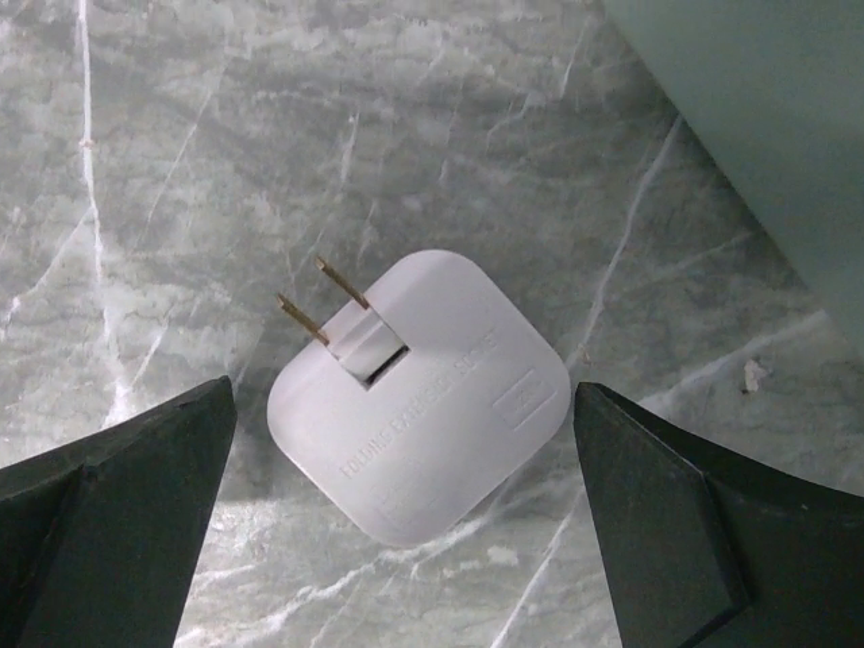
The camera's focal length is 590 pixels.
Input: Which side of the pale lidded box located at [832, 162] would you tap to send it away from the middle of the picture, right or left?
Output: left
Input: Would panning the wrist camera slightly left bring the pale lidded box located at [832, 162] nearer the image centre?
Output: no
